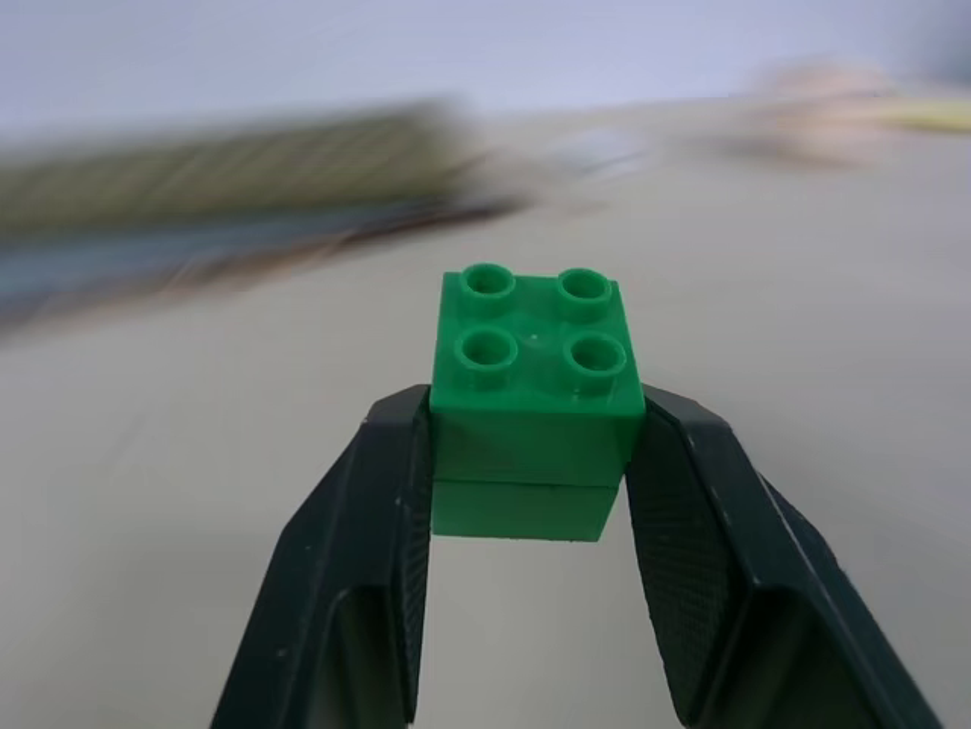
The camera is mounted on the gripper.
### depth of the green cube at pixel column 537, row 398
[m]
Approximately 0.087 m

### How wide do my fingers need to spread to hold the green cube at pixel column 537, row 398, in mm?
Approximately 30 mm

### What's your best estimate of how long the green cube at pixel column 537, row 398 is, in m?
Approximately 0.045 m

